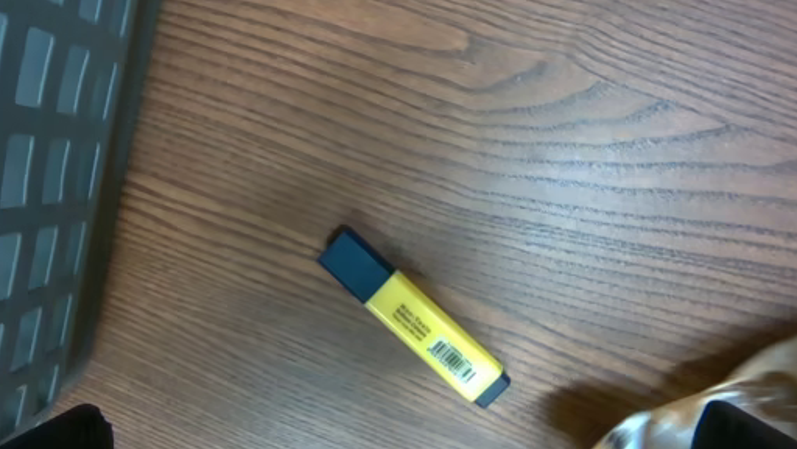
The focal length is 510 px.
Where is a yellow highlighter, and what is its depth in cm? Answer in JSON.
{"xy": [368, 276], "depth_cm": 25.1}
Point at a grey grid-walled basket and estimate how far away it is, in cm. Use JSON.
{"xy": [14, 50], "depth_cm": 15.5}
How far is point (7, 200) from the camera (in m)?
0.171
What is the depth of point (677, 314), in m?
0.256
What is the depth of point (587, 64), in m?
0.244
